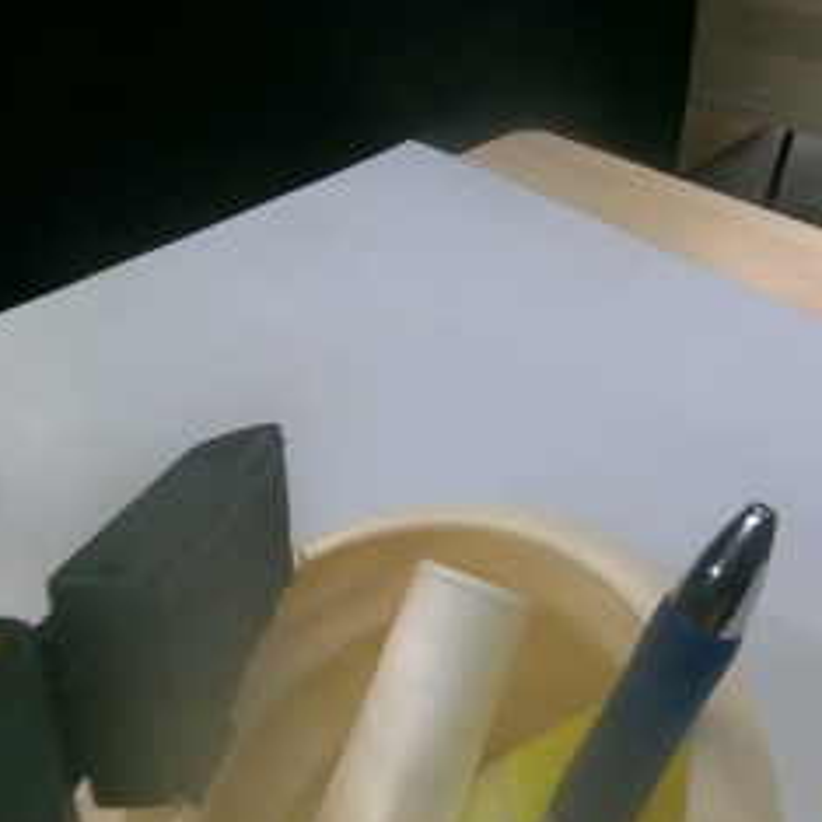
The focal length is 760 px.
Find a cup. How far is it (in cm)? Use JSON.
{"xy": [638, 578], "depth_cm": 12.4}
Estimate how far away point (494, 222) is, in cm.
42.1
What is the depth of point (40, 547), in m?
0.279
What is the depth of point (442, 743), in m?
0.132
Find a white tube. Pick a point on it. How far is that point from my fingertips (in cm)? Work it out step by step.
Where the fingertips would meet: at (562, 462), depth ≈ 11.2 cm
White tube: at (431, 701), depth ≈ 13.3 cm
Forward = object depth - fingertip depth = 13.3 - 11.2 = 2.1 cm
Right of the fingertips ≈ -2.1 cm
Down from the fingertips ≈ 4.3 cm
Straight-line distance = sqrt(forward^2 + right^2 + down^2) = sqrt(2.1^2 + (-2.1)^2 + 4.3^2) = 5.2 cm
